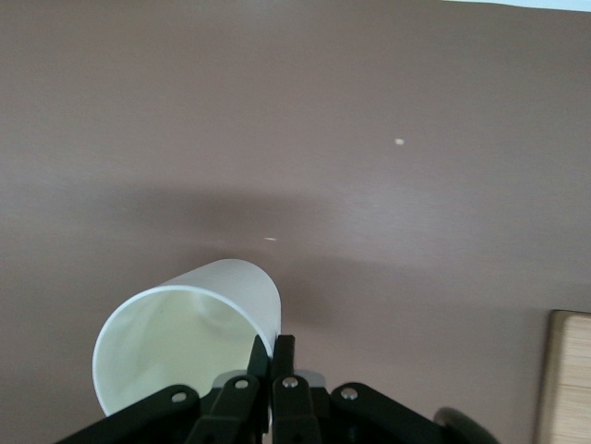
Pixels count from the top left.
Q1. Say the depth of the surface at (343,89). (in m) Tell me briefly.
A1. The range from the camera to the surface at (343,89) is 0.284 metres.

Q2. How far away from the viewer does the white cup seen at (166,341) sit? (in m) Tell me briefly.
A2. The distance between the lens and the white cup seen at (166,341) is 0.199 metres.

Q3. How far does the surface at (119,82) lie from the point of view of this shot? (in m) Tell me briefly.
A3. From the lens, the surface at (119,82) is about 0.288 metres away.

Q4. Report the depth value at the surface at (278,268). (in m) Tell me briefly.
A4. Looking through the camera, the surface at (278,268) is about 0.286 metres away.

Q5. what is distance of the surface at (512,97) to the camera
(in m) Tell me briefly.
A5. The camera is separated from the surface at (512,97) by 0.280 metres.

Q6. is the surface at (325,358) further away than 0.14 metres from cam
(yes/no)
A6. Yes.

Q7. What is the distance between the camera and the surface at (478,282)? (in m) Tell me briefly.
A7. The depth of the surface at (478,282) is 0.282 metres.

